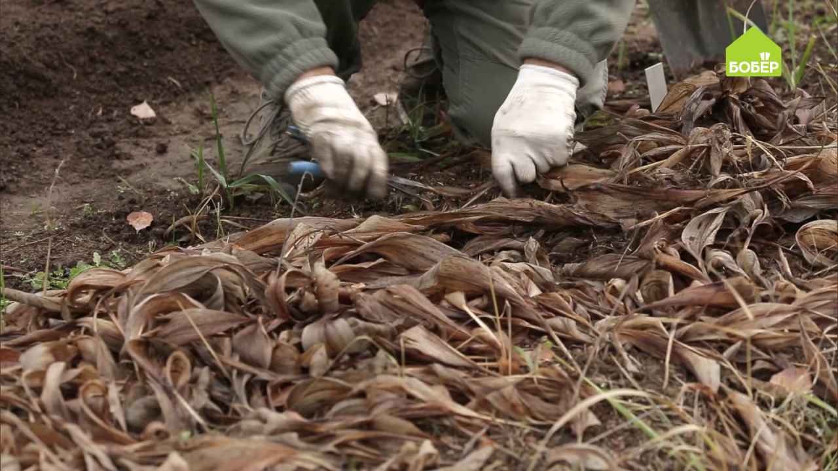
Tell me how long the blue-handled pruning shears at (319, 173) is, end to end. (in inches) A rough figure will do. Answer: roughly 8 in
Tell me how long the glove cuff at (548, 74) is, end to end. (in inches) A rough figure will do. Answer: roughly 3 in
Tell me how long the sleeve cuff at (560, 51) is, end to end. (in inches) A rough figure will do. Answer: roughly 4 in
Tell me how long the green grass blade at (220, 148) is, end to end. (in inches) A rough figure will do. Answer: roughly 6 in
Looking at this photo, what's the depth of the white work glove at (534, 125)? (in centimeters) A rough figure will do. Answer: roughly 180 cm
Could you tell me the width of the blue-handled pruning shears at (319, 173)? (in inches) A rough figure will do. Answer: roughly 2 in
